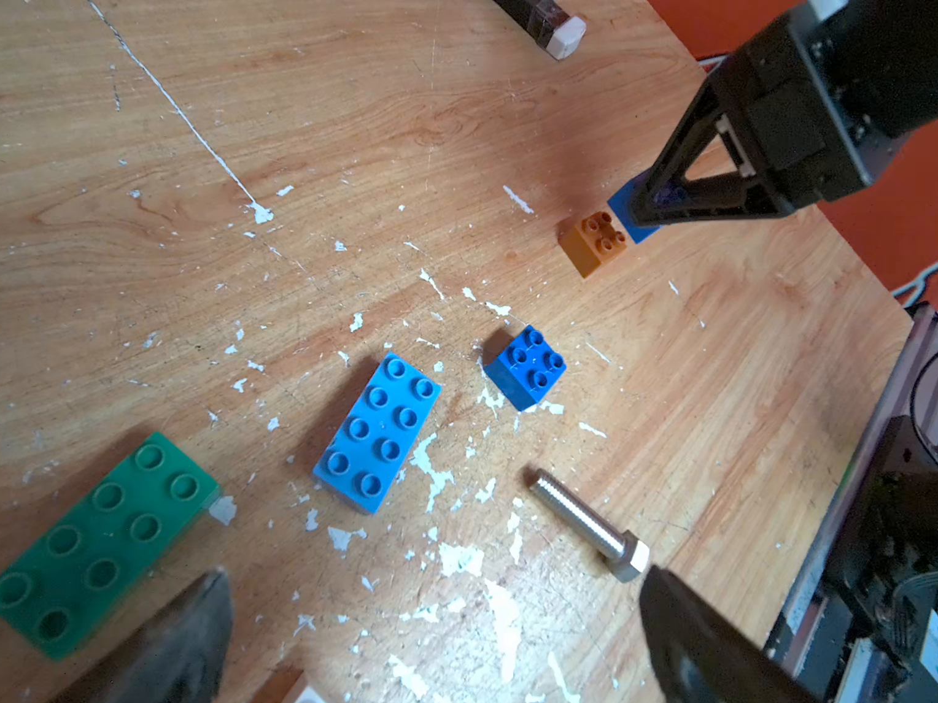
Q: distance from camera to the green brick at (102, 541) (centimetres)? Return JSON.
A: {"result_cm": 14.2}
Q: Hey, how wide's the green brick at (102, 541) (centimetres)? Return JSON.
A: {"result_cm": 3.3}
